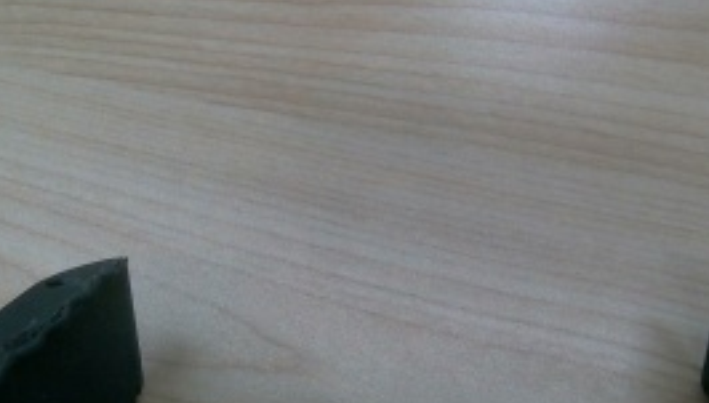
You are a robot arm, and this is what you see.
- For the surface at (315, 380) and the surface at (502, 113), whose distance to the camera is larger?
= surface at (502, 113)
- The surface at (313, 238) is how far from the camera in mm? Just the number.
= 109
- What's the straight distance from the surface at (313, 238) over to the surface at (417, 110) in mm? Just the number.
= 36
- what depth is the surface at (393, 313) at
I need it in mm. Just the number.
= 101
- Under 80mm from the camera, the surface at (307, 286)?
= No.
